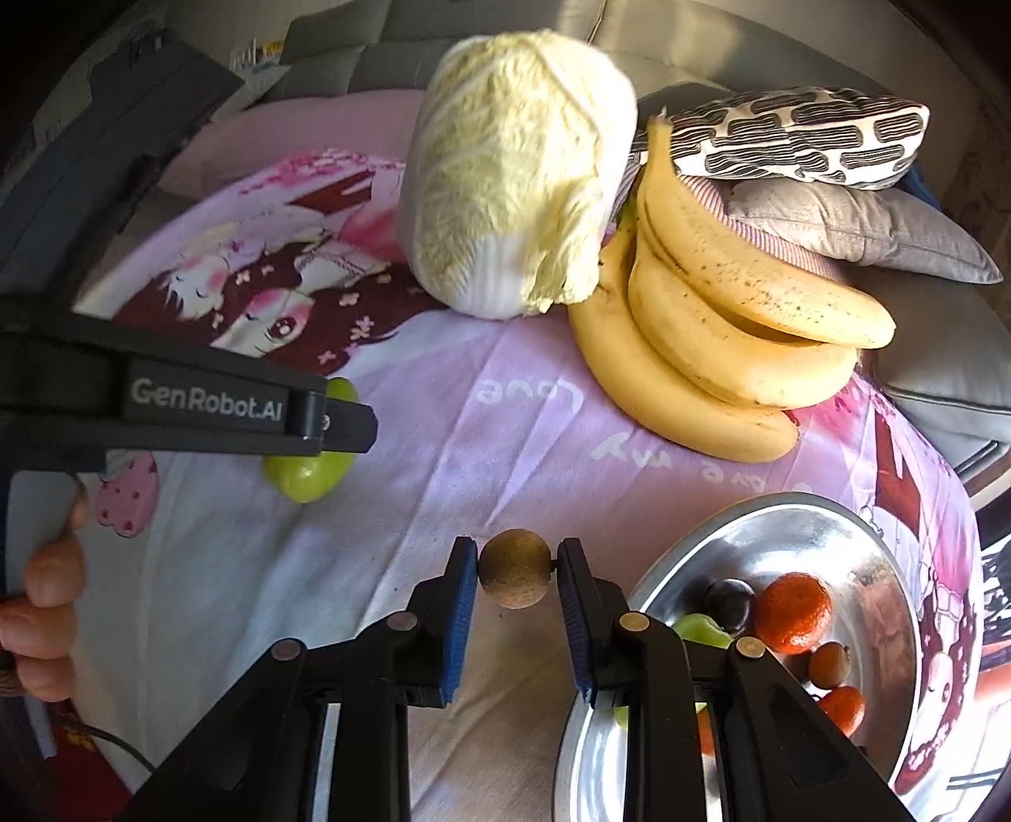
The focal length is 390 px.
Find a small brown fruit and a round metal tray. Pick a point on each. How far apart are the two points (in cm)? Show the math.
Small brown fruit: at (514, 566), depth ≈ 11.0 cm
Round metal tray: at (763, 537), depth ≈ 15.2 cm
Difference across the image ≈ 11.8 cm
Depth difference = 15.2 - 11.0 = 4.2 cm
Total distance = √(difference across the image² + depth difference²) = √(11.8² + 4.2²) = 12.5 cm
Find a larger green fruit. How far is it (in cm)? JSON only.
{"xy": [303, 478], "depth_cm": 12.9}
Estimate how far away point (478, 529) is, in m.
0.163
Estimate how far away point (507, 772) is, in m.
0.112
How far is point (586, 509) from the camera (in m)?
0.173
